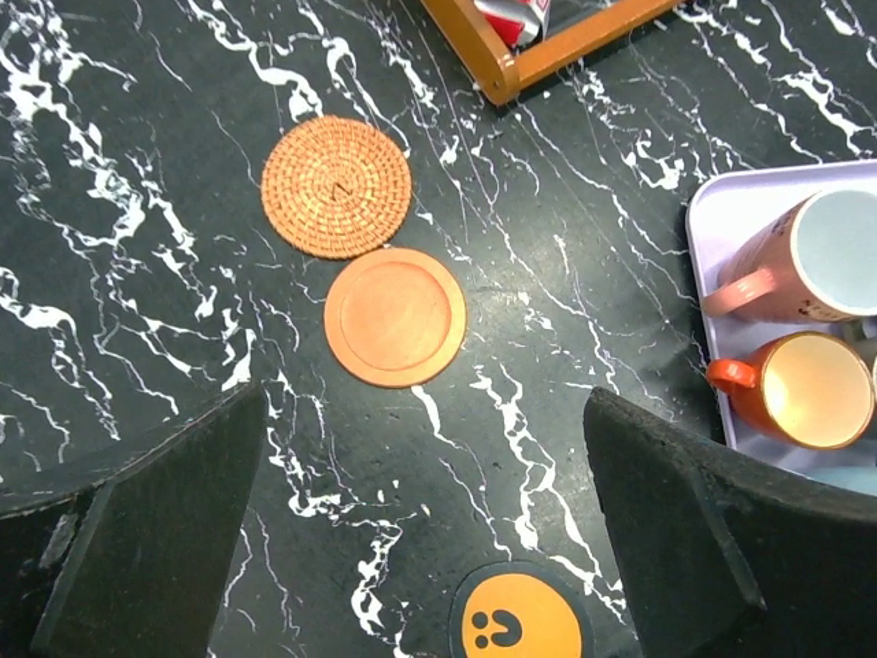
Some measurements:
Q1. With 30 cm more along my pointing direction, would I still be short of the orange disc? Return a boolean.
A1. False

Q2. Please report the left/right offset of the rattan coaster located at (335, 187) from the gripper. Reply in plain English.
A2. Best guess: 6.1 cm left.

Q3. If we only count the gripper's forward direction, how far is the rattan coaster from the fingertips? Reply in plain English.
A3. 21.7 cm ahead.

Q4. left or right for the orange disc
Reply in plain English.
A4. Confirmed: left.

